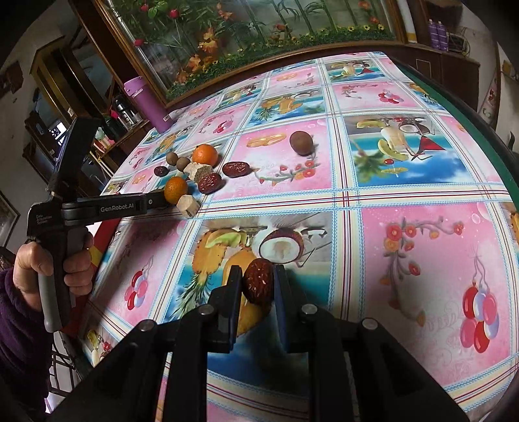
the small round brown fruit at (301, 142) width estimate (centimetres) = 2.3
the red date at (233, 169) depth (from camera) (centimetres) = 20.8
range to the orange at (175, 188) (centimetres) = 21.1
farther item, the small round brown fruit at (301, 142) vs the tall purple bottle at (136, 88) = tall purple bottle
